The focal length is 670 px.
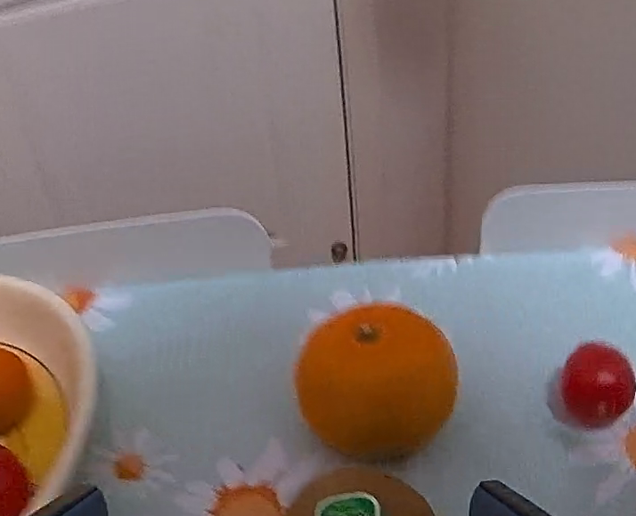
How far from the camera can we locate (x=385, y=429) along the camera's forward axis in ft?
0.715

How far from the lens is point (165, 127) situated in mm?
1214

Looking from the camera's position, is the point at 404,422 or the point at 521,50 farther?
the point at 521,50

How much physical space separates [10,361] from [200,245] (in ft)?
0.358

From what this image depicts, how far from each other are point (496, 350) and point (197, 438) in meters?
0.130

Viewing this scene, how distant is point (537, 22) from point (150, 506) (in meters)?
0.665

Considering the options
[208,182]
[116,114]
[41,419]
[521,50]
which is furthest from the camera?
[208,182]

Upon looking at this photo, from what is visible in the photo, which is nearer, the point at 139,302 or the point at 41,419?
the point at 41,419

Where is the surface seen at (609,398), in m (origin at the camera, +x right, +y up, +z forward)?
(0.110, -0.050, 0.228)

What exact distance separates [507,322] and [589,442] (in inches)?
2.85

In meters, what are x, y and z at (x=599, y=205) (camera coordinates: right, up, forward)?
(0.142, 0.029, 0.317)

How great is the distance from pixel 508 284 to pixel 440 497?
12.5cm

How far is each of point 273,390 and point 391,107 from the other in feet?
3.330

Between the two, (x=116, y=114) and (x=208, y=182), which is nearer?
(x=116, y=114)

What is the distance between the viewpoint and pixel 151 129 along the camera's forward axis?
1.216m

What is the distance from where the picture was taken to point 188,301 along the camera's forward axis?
0.318 m

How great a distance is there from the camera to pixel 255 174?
1282 mm

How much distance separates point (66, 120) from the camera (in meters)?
1.190

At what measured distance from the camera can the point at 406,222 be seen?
1.369 m

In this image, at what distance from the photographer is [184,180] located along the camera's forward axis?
1.282 m

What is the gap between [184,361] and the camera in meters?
0.286

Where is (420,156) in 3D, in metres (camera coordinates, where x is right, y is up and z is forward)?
(0.199, 0.200, 1.277)

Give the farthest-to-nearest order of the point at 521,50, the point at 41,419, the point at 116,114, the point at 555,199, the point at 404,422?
the point at 116,114 → the point at 521,50 → the point at 555,199 → the point at 41,419 → the point at 404,422
